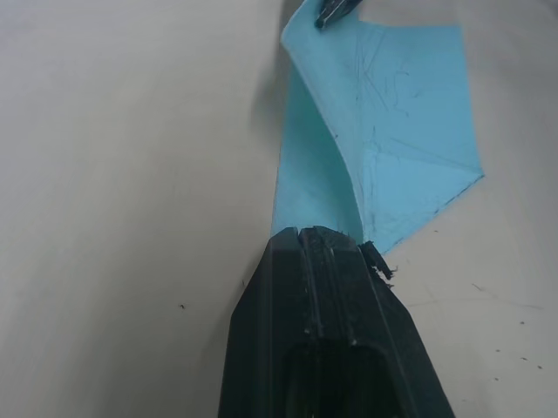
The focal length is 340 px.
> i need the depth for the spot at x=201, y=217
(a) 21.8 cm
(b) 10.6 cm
(b)
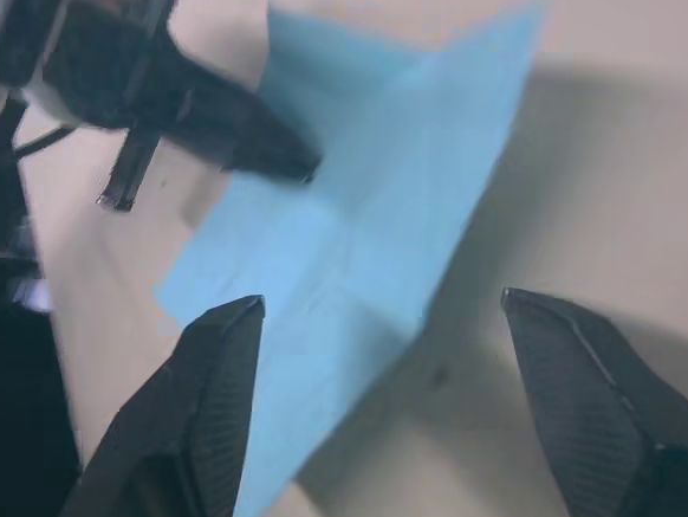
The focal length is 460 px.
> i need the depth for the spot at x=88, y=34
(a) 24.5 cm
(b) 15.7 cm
(b)
